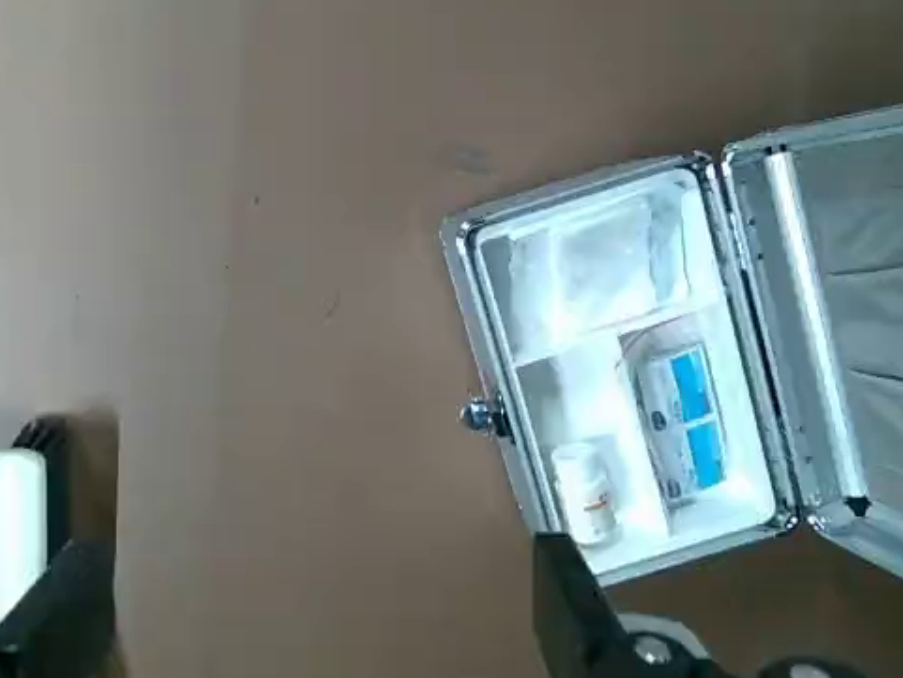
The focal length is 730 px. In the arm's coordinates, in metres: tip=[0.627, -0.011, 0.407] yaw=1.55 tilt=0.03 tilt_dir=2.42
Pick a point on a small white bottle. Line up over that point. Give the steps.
Small white bottle: pixel (584, 489)
Where the gripper would land: (349, 308)
Offset right in the picture ≈ 0.150 m
Offset up in the picture ≈ -0.105 m
Picture right, in the arm's axes = (cos(yaw), sin(yaw)) = (cos(1.55), sin(1.55)) = (0.021, 1.000)
Picture up, in the arm's axes = (-sin(yaw), cos(yaw)) = (-1.000, 0.021)
Move = offset right × picture right + offset up × picture up = 0.150 × (0.021, 1.000) + (-0.105) × (-1.000, 0.021) = (0.108, 0.148) m
New position = tip + move = (0.627, -0.011) + (0.108, 0.148) = (0.735, 0.137) m
Length of the move = √(0.108² + 0.148²) = 0.183 m
Lined up before the move (within 0.02 m)? 0.183 ≥ 0.02, so no
